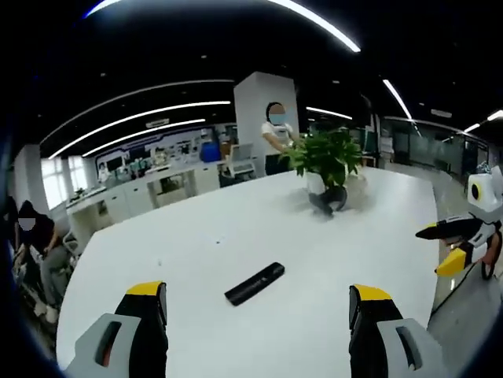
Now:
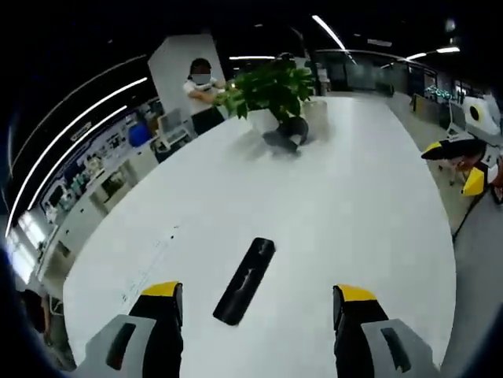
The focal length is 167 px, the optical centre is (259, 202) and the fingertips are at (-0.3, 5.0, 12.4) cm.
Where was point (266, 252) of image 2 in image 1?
[278, 272]
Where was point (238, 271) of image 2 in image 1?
[255, 276]
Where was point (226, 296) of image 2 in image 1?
[240, 287]
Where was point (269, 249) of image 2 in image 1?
[280, 271]
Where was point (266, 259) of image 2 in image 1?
[275, 276]
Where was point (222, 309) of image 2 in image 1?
[233, 293]
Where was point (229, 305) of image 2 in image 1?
[239, 293]
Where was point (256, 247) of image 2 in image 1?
[273, 267]
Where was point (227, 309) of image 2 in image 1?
[236, 294]
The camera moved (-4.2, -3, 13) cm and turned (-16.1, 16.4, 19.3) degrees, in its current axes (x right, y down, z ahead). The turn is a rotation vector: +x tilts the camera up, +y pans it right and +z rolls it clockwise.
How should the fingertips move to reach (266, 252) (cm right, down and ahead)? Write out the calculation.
Same point in image 1: (278, 272)
Lens distortion: too large to triangulate
Depth: about 25.8 cm
Right of the camera: about 1.2 cm
Down from the camera: about 7.9 cm
Offset = (right, down, depth) - fingertips = (1.2, 7.9, 25.8) - (-0.3, 5.0, 12.4) = (1.5, 2.9, 13.4) cm
Would the fingertips close on that exact spot? no
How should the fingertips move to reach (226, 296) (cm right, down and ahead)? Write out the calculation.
Same point in image 1: (240, 287)
Lens distortion: large, but it mostly cancels out here
With the camera's turn undone = (240, 287) rotated by (16.1, -16.4, -19.3) degrees = (215, 246)
Shift in y = 246 - 296 = -50 px
Pixels from centre = 246 - 202 = 44 px
Depth = (focal length * move down - pixels from centre * move ahead) / shift = (167 * (-3) - 44 * 13) / (-50) = (-501 - 572) / (-50) = -1073 / (-50) = 21.5 cm
Right of the camera: about -4.8 cm
Down from the camera: about 13.8 cm
Offset = (right, down, depth) - fingertips = (-4.8, 13.8, 21.5) - (-0.3, 5.0, 12.4) = (-4.5, 8.8, 9.1) cm
Would the fingertips close on that exact spot? no
